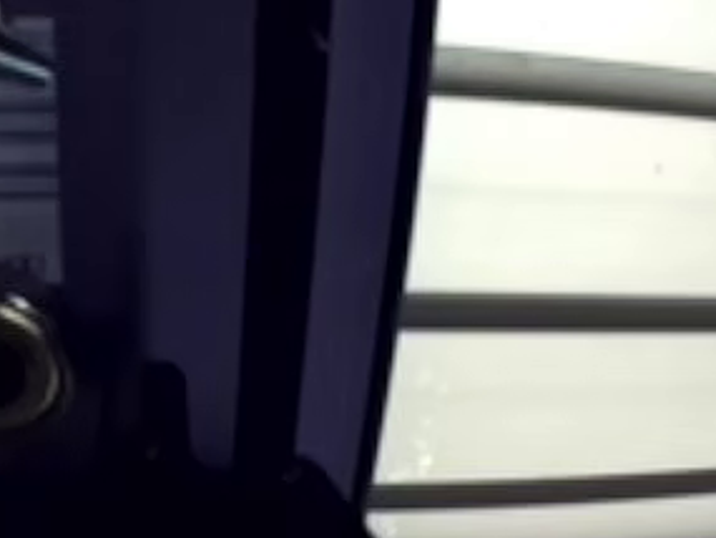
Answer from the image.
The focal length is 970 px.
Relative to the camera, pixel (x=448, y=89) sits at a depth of 0.177 metres.
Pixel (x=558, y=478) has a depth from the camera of 0.229 metres.
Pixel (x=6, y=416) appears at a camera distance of 0.168 metres.
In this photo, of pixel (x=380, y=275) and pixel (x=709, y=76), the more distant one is pixel (x=709, y=76).
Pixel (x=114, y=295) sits 0.173 metres from the camera.
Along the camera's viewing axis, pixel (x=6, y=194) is 0.160 metres out.
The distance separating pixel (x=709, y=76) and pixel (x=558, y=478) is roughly 0.101 metres.
